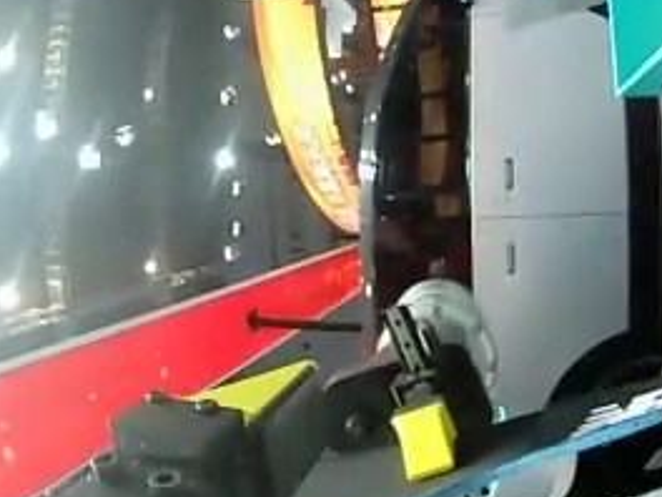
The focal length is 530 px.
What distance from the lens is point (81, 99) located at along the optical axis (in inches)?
203.93

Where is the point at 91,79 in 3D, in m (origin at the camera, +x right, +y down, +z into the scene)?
(-2.738, -1.655, 5.216)

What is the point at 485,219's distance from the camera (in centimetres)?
259.3

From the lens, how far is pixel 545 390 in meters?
2.58

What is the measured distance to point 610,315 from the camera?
246.0 cm

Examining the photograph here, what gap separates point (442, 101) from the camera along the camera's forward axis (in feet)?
8.77

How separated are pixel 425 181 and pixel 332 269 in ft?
15.07

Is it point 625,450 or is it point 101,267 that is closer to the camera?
point 625,450

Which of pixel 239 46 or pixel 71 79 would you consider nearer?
pixel 71 79

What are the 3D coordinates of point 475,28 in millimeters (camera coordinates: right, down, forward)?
(698, -1127, 2492)

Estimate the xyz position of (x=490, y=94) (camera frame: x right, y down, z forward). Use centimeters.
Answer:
(78.3, -77.9, 251.1)

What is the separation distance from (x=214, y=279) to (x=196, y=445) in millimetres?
6774

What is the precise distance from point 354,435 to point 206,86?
256.92 inches

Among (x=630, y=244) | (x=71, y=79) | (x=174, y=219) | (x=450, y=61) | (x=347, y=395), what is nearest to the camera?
(x=347, y=395)

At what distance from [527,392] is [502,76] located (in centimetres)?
166.5

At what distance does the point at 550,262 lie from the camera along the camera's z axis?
2.52 metres

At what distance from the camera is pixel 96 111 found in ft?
17.50

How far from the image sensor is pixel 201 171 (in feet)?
20.99

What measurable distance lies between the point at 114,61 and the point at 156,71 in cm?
58.2

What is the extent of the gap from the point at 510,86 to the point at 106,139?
179.36 inches

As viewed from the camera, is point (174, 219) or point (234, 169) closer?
point (174, 219)

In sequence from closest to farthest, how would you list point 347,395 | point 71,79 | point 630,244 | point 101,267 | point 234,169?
point 347,395 < point 630,244 < point 71,79 < point 101,267 < point 234,169

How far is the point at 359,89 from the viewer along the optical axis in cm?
644.9
